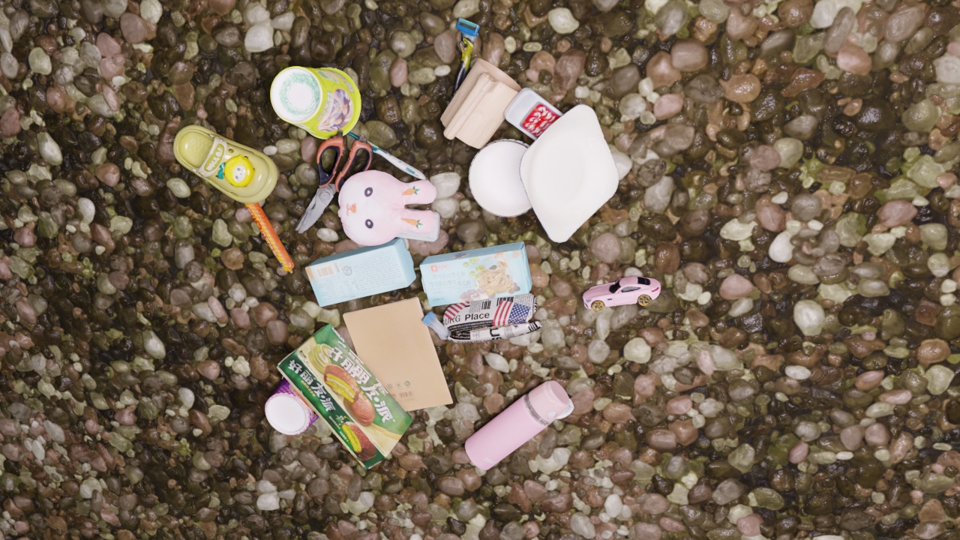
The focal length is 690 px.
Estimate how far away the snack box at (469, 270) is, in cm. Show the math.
Edge pixels: (421, 283), (529, 266)
Physical size parallel to the image plane ≈ 17.7 cm
Size in pixels = √((529 − 421)² + (283 − 266)²) = 109 px
Distance from the camera = focal length × physical size ÷ size in pixels = 690 × 17.7 ÷ 109 = 112.0 cm
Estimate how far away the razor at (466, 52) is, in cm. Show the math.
Edge pixels: (459, 17), (455, 93)
Physical size parallel to the image plane ≈ 11.5 cm
Size in pixels = √((459 − 455)² + (93 − 17)²) = 76 px
Distance from the camera = focal length × physical size ÷ size in pixels = 690 × 11.5 ÷ 76 = 104.4 cm
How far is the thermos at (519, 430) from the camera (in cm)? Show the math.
Edge pixels: (468, 457), (566, 391)
Physical size parallel to the image plane ≈ 20.4 cm
Size in pixels = √((566 − 468)² + (457 − 391)²) = 118 px
Distance from the camera = focal length × physical size ÷ size in pixels = 690 × 20.4 ÷ 118 = 119.3 cm
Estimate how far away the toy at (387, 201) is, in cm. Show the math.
Edge pixels: (338, 213), (438, 214)
Physical size parallel to the image plane ≈ 16.0 cm
Size in pixels = √((438 − 338)² + (214 − 213)²) = 100 px
Distance from the camera = focal length × physical size ÷ size in pixels = 690 × 16.0 ÷ 100 = 110.4 cm
